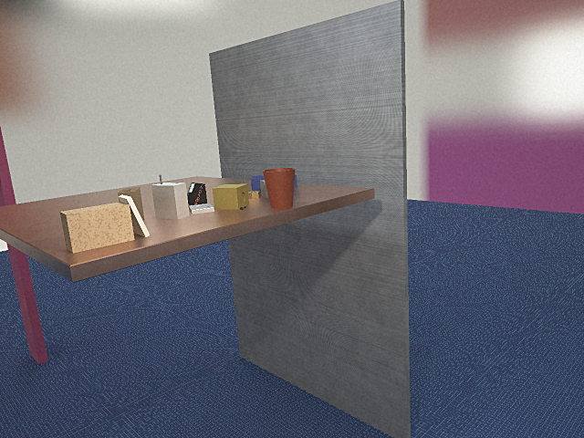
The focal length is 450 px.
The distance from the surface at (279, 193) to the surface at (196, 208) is 20.9 centimetres.
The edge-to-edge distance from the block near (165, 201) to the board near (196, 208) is 1.6 centimetres.
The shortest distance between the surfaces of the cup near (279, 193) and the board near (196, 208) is 13.4 centimetres.
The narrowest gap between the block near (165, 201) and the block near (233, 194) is 7.8 centimetres.
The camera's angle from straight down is 78 degrees.
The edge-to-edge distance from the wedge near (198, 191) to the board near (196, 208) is 4.4 centimetres.
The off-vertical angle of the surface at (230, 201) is 0 degrees.
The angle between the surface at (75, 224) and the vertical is 0 degrees.
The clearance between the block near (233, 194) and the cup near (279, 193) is 6.5 centimetres.
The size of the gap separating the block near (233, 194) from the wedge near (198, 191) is 6.6 centimetres.
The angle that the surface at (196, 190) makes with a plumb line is 29 degrees.
